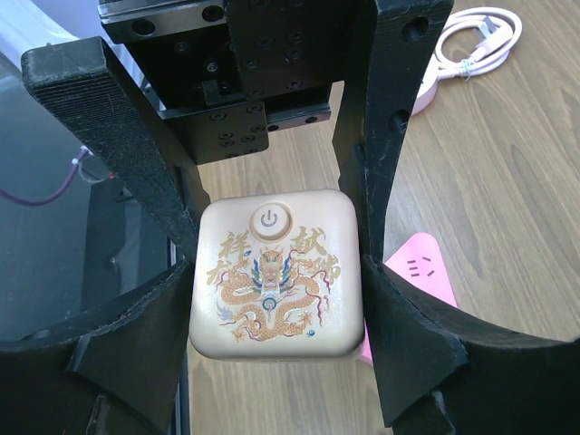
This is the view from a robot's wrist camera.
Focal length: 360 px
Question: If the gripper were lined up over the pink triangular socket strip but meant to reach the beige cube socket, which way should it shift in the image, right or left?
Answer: left

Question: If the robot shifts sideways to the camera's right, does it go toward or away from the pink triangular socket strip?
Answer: toward

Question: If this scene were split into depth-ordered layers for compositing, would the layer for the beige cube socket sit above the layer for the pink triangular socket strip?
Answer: yes

